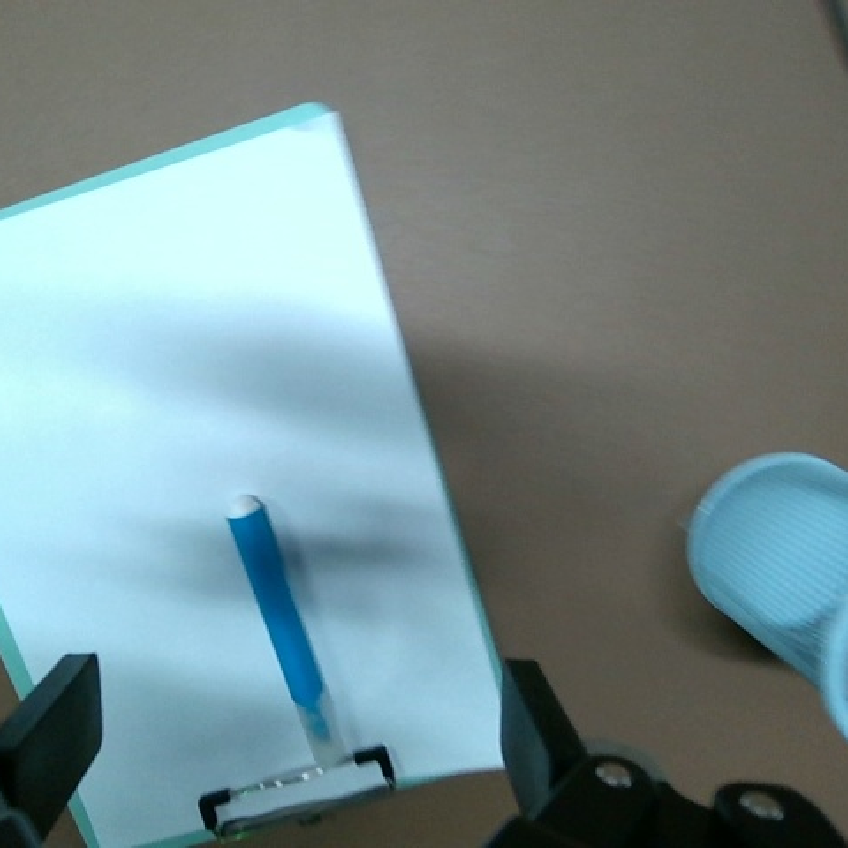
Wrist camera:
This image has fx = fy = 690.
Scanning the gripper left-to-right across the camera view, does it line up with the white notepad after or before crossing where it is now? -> before
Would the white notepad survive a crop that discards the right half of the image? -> yes
